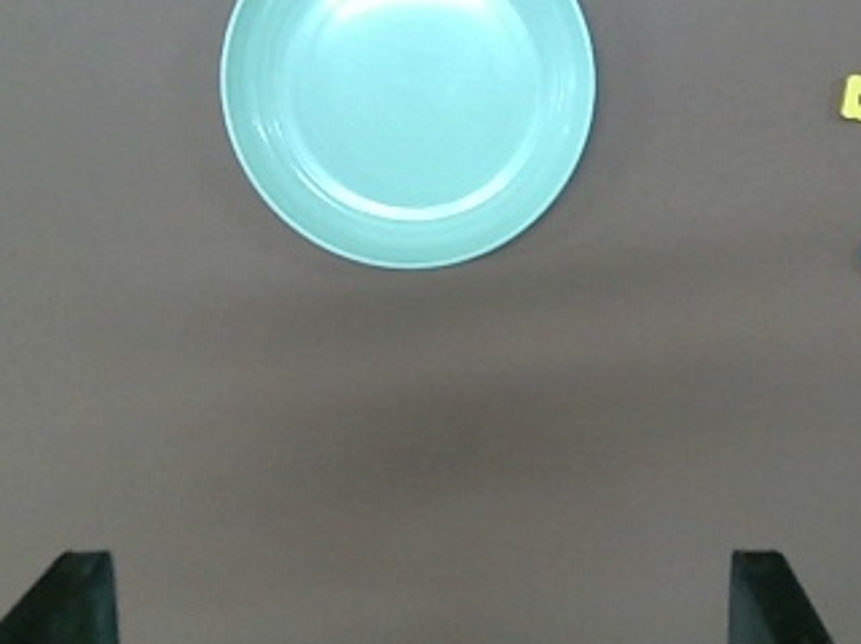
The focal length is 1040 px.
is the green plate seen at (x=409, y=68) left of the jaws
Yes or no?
Yes
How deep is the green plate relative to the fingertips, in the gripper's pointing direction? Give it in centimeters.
41.4 cm
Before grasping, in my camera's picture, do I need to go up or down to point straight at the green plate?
Up
